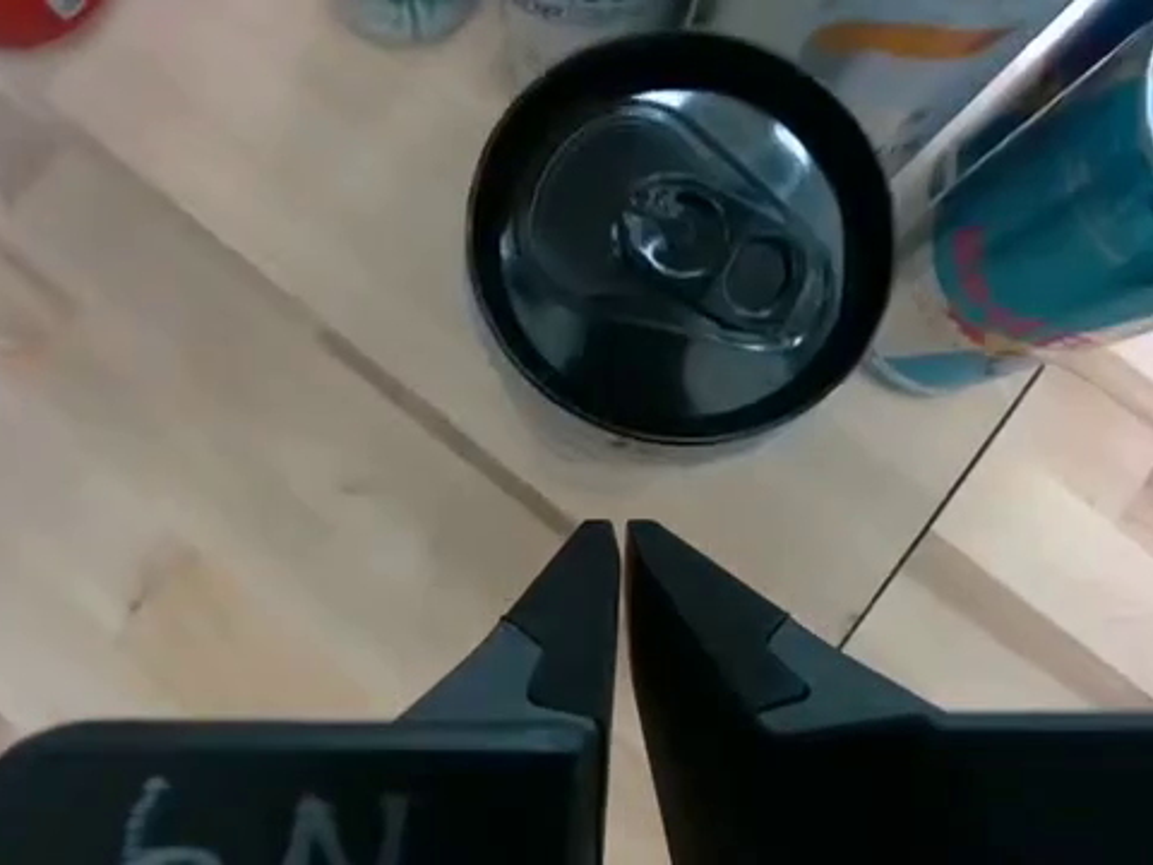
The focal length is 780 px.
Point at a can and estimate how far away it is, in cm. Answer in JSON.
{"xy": [1137, 215], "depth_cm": 12.7}
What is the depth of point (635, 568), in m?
0.091
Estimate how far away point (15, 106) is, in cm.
30.9
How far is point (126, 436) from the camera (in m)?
0.294
